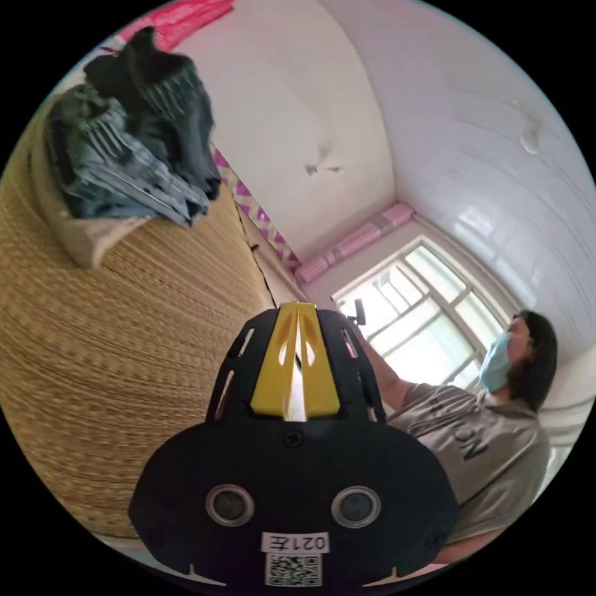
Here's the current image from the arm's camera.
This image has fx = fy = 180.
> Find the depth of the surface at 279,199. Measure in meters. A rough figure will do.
2.26m
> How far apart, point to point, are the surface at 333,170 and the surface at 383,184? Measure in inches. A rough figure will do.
40in
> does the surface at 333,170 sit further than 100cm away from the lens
yes
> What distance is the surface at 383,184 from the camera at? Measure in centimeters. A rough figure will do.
249cm
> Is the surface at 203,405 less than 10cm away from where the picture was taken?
no
